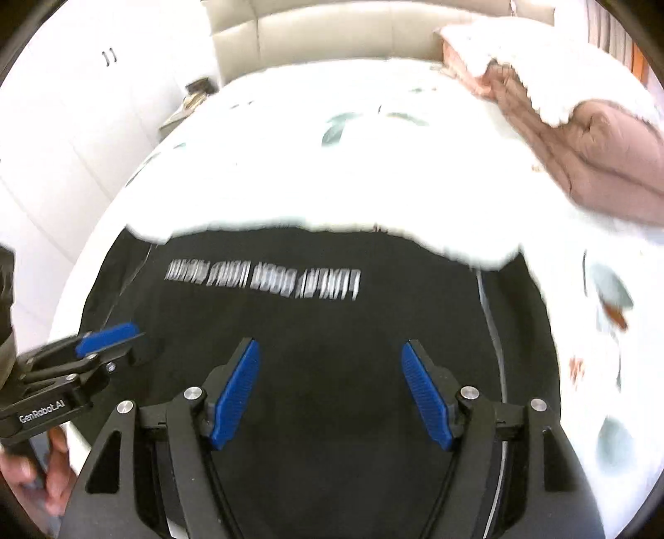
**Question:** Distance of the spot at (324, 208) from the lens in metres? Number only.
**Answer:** 0.32

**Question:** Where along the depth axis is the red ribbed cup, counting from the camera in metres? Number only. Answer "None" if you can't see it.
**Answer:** None

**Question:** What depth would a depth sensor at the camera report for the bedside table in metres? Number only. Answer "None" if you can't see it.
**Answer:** 1.08

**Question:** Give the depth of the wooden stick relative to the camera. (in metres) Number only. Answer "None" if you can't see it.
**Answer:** None

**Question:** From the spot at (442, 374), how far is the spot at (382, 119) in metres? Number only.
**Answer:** 0.54

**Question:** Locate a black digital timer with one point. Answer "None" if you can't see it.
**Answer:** None

